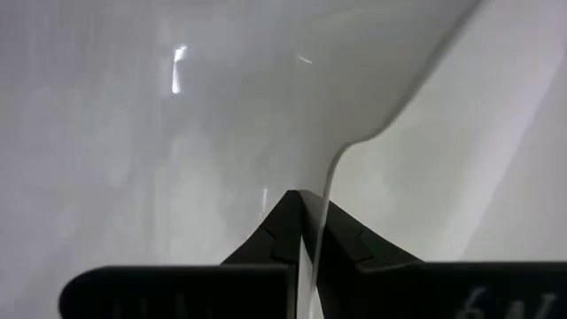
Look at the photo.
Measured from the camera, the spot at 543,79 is 314 millimetres away.
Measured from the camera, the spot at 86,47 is 216 millimetres away.
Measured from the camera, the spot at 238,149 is 260 millimetres away.
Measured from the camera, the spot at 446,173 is 300 millimetres away.
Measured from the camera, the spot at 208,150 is 255 millimetres away.
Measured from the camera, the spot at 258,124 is 259 millimetres away.
